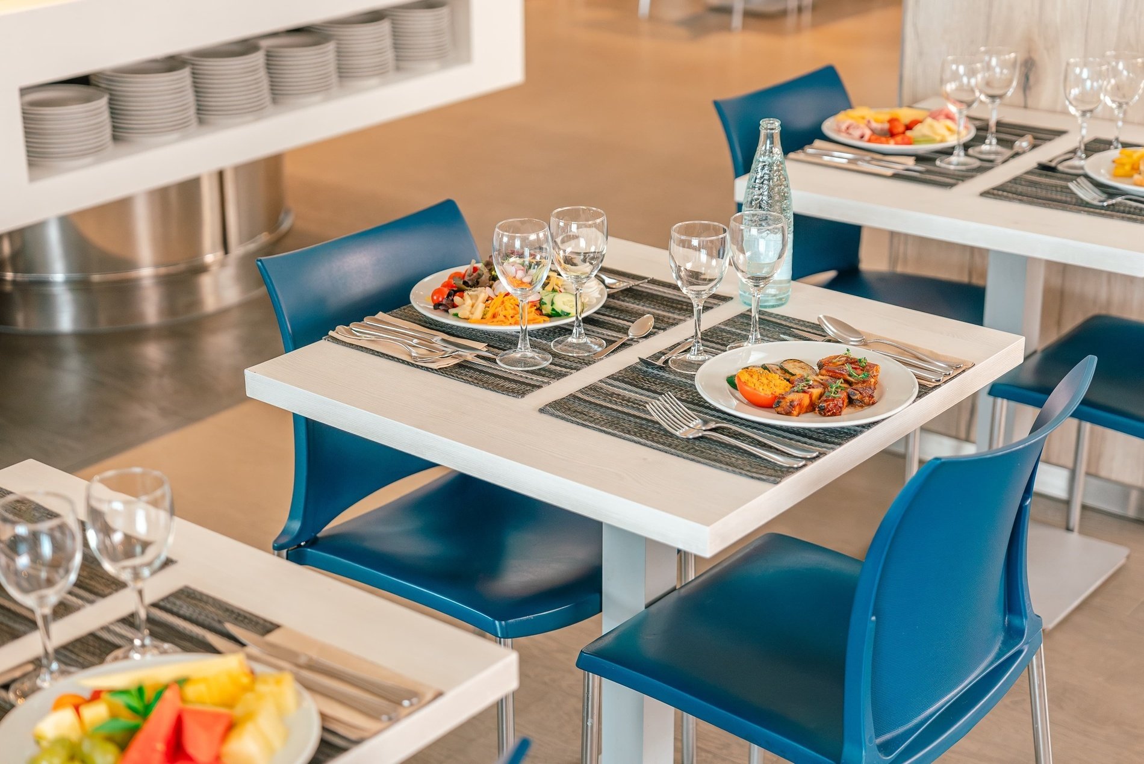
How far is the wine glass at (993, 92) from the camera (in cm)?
401.1
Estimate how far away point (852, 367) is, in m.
3.076
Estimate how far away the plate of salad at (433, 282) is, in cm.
330.3
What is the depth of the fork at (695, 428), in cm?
296.7
